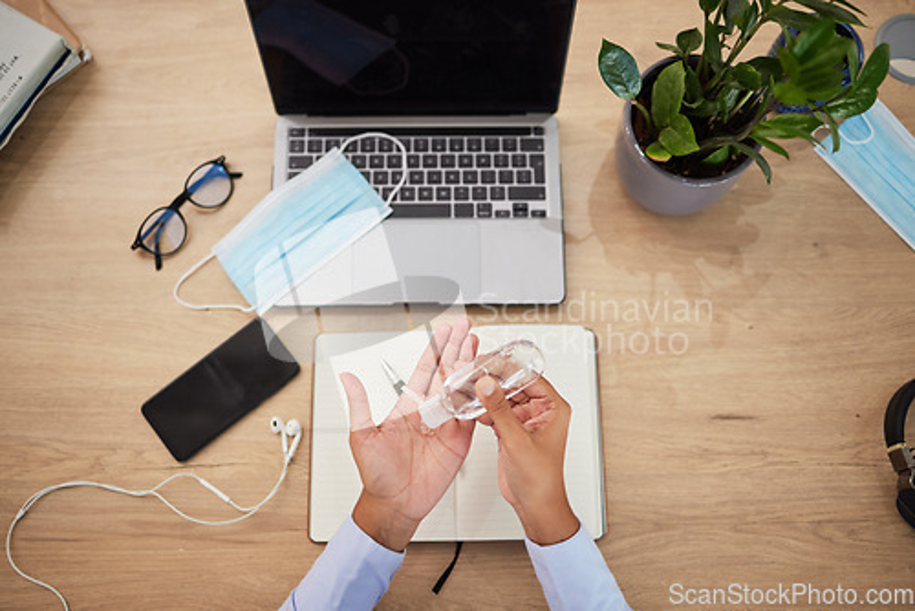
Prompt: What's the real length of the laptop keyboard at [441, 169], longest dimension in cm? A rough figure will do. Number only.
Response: 27

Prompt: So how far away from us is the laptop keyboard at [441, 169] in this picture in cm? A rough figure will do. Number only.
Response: 91

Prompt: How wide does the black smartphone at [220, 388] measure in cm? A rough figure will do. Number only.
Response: 7

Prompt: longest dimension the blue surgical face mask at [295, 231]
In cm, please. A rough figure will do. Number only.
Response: 27

